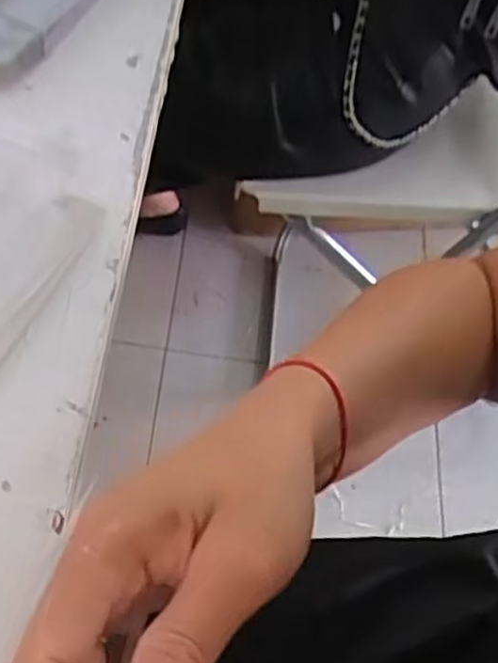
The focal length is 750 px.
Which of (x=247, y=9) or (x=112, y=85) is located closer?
(x=112, y=85)

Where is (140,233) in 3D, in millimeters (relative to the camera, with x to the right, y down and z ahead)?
(-206, -180, 1425)

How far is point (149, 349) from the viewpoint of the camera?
4.315 feet

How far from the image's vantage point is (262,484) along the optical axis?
0.218 metres

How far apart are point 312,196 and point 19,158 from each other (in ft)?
1.688

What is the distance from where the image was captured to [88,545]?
19.7 cm

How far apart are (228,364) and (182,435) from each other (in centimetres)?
16.2

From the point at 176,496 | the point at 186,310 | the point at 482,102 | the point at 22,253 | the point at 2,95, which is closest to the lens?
the point at 176,496

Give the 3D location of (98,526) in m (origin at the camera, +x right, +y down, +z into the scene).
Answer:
(-0.042, 0.054, 0.200)

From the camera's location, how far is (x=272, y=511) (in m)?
0.213

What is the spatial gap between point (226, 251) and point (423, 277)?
112.3 cm

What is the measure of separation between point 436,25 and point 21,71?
0.499m

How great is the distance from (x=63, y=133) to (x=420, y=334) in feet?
0.783

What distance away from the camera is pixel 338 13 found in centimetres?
84.1

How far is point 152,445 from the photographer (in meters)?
1.168

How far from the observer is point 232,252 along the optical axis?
4.892 ft

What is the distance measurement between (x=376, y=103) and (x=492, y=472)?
638 mm

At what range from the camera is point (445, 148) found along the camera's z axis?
3.113ft

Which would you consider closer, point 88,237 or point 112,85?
point 88,237

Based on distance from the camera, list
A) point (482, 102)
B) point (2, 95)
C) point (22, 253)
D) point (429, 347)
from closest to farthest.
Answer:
1. point (429, 347)
2. point (22, 253)
3. point (2, 95)
4. point (482, 102)

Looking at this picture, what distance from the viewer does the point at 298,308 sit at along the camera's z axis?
60.58 inches

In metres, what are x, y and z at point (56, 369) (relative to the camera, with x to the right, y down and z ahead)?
(-0.091, 0.018, 0.347)

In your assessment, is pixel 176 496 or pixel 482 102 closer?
pixel 176 496
